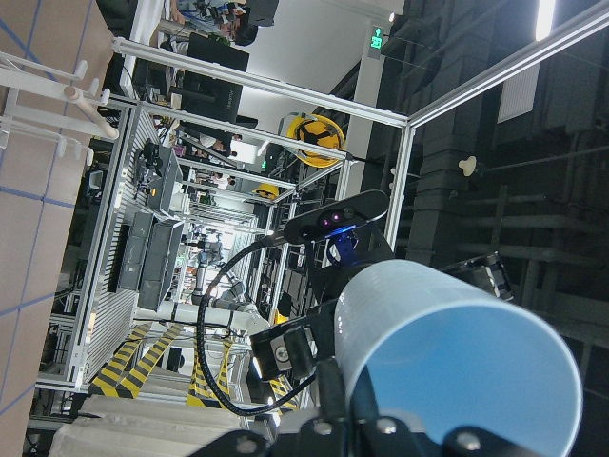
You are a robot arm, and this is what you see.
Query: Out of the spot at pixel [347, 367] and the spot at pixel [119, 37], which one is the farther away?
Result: Between the spot at pixel [119, 37] and the spot at pixel [347, 367], the one that lies farther from the camera is the spot at pixel [119, 37].
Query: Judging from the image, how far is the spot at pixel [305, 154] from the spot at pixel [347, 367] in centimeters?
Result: Straight-line distance, the spot at pixel [305, 154] to the spot at pixel [347, 367]: 191cm.
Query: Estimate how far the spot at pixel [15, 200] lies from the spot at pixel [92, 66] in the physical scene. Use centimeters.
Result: The distance separating the spot at pixel [92, 66] and the spot at pixel [15, 200] is roughly 44cm.
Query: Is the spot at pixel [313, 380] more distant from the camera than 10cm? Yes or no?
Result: yes
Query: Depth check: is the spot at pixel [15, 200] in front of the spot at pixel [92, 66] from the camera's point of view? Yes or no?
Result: yes
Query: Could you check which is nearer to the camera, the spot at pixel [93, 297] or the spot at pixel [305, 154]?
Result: Of the spot at pixel [93, 297] and the spot at pixel [305, 154], the lower depth value goes to the spot at pixel [93, 297].
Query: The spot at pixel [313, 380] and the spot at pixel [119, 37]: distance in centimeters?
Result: The direct distance between the spot at pixel [313, 380] and the spot at pixel [119, 37] works out to 126cm.
